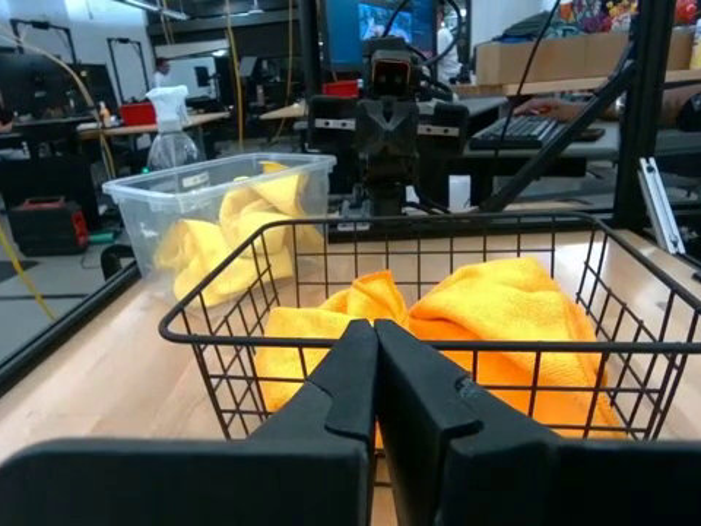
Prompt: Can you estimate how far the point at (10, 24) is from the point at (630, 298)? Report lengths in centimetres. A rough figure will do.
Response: Measured in 3D, the distance from the point at (630, 298) to the point at (10, 24) is 550 cm.

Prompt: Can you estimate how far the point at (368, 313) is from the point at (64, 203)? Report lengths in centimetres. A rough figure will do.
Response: Measured in 3D, the distance from the point at (64, 203) to the point at (368, 313) is 399 cm.

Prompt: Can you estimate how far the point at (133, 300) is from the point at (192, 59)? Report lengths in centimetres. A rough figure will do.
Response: Measured in 3D, the distance from the point at (192, 59) to the point at (133, 300) is 508 cm.

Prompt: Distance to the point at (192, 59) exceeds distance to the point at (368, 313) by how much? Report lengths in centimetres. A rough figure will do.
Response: Along the optical axis, the point at (192, 59) is offset behind the point at (368, 313) by 462 cm.

